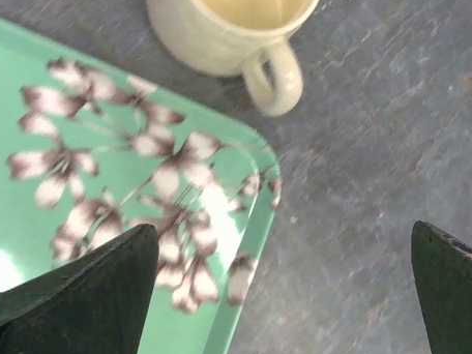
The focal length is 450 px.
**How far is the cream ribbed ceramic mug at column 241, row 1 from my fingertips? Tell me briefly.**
Around 231 millimetres, I'd say.

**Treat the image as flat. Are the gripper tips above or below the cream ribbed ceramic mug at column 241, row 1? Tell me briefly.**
In the image, the gripper tips are below the cream ribbed ceramic mug at column 241, row 1.

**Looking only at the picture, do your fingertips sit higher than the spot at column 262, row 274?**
Yes.

